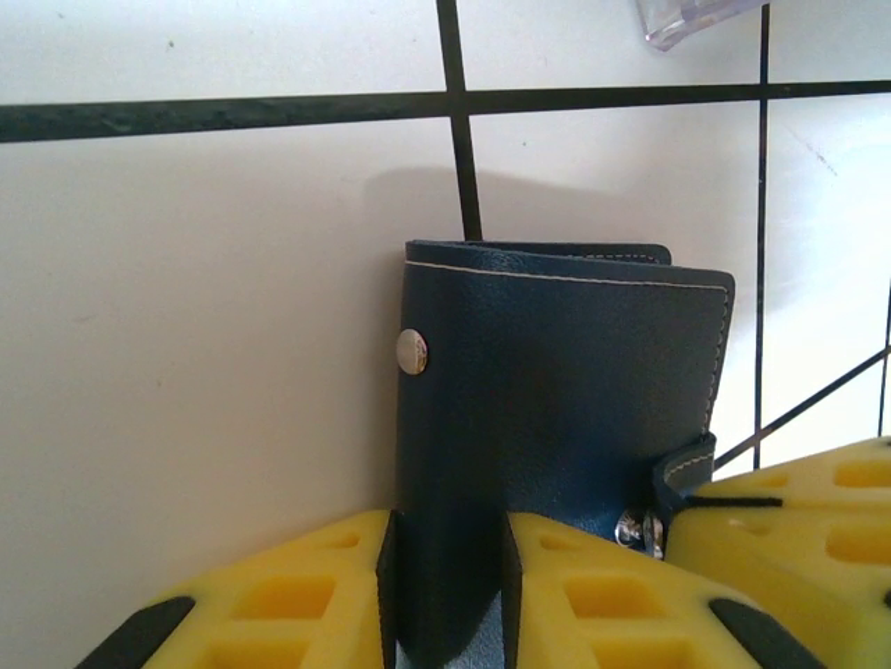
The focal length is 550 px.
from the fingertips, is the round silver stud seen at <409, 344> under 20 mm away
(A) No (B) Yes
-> (A)
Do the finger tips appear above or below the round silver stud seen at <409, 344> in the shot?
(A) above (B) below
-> (B)
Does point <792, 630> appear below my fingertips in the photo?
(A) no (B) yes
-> (B)
